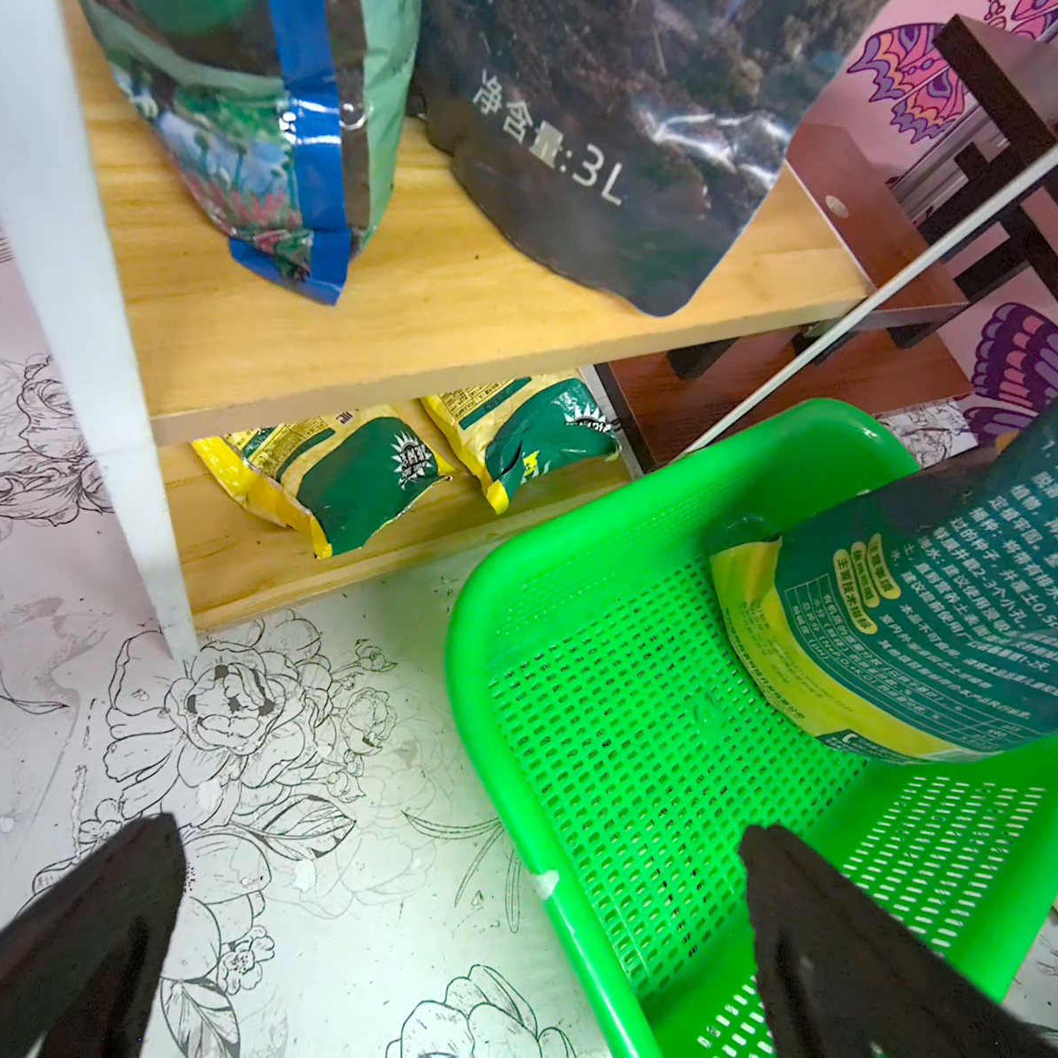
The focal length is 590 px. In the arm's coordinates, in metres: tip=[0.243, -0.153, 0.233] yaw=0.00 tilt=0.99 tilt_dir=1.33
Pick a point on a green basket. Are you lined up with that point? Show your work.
Green basket: at (626, 740)
Where the gripper would land if lowered straight down: (300, 853)
Gap right in the picture: about 0.184 m
Gap up in the picture: about 0.056 m
Picture right, in the arm's axes = (cos(yaw), sin(yaw)) = (cos(0.00), sin(0.00)) = (1.000, 0.000)
Picture up, in the arm's axes = (-sin(yaw), cos(yaw)) = (0.000, 1.000)
Move = gap right * picture right + gap up * picture up = 0.184 * (1.000, 0.000) + 0.056 * (0.000, 1.000) = (0.184, 0.056) m
New position = tip + move = (0.243, -0.153) + (0.184, 0.056) = (0.427, -0.097) m
Length of the move = sqrt(0.184^2 + 0.056^2) = 0.192 m
Lined up (within 0.02 m)? 0.192 >= 0.02, so no
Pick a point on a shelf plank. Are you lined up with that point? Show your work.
Shelf plank: at (450, 314)
Where the gripper would land if lowered straight down: (300, 853)
Gap right in the picture: about 0.001 m
Gap up in the picture: about 0.123 m
Picture right, in the arm's axes = (cos(yaw), sin(yaw)) = (cos(0.00), sin(0.00)) = (1.000, 0.000)
Picture up, in the arm's axes = (-sin(yaw), cos(yaw)) = (0.000, 1.000)
Move = gap right * picture right + gap up * picture up = 0.001 * (1.000, 0.000) + 0.123 * (0.000, 1.000) = (0.001, 0.123) m
New position = tip + move = (0.243, -0.153) + (0.001, 0.123) = (0.244, -0.030) m
Length of the move = sqrt(0.001^2 + 0.123^2) = 0.123 m
Lined up (within 0.02 m)? 0.123 >= 0.02, so no
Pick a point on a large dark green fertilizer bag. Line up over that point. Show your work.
Large dark green fertilizer bag: at (1049, 592)
Where the gripper would land if lowered straight down: (300, 853)
Gap right in the picture: about 0.257 m
Gap up in the picture: about 0.084 m
Picture right, in the arm's axes = (cos(yaw), sin(yaw)) = (cos(0.00), sin(0.00)) = (1.000, 0.000)
Picture up, in the arm's axes = (-sin(yaw), cos(yaw)) = (0.000, 1.000)
Move = gap right * picture right + gap up * picture up = 0.257 * (1.000, 0.000) + 0.084 * (0.000, 1.000) = (0.257, 0.084) m
New position = tip + move = (0.243, -0.153) + (0.257, 0.084) = (0.500, -0.069) m
Length of the move = sqrt(0.257^2 + 0.084^2) = 0.270 m
Lined up to begin with (within 0.02 m)? 0.270 >= 0.02, so no
